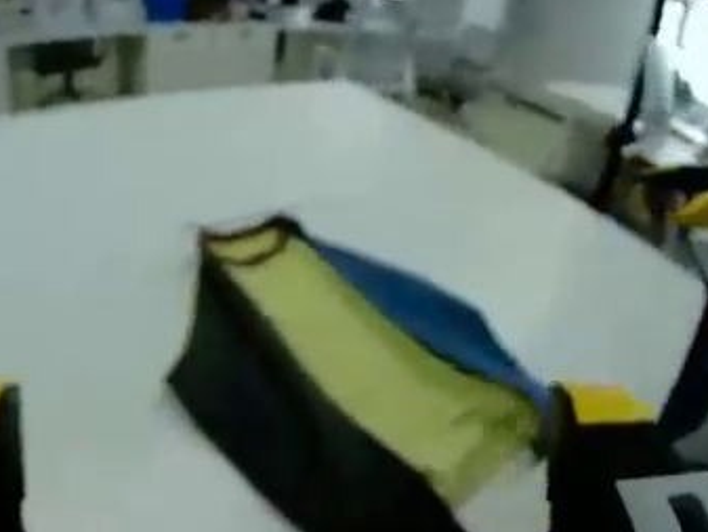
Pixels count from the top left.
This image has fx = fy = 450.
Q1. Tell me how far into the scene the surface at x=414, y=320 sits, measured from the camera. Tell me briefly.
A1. Measured from the camera, the surface at x=414, y=320 is 48.3 centimeters away.

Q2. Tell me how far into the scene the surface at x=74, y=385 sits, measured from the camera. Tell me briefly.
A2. Measured from the camera, the surface at x=74, y=385 is 34.2 centimeters away.

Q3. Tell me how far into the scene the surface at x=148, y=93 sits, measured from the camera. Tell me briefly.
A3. Measured from the camera, the surface at x=148, y=93 is 213.4 centimeters away.

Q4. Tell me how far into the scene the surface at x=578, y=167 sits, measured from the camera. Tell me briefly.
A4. Measured from the camera, the surface at x=578, y=167 is 230.2 centimeters away.

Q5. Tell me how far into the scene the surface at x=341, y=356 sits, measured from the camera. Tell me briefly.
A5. Measured from the camera, the surface at x=341, y=356 is 44.3 centimeters away.

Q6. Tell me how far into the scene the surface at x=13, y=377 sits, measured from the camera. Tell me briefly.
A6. Measured from the camera, the surface at x=13, y=377 is 32.2 centimeters away.

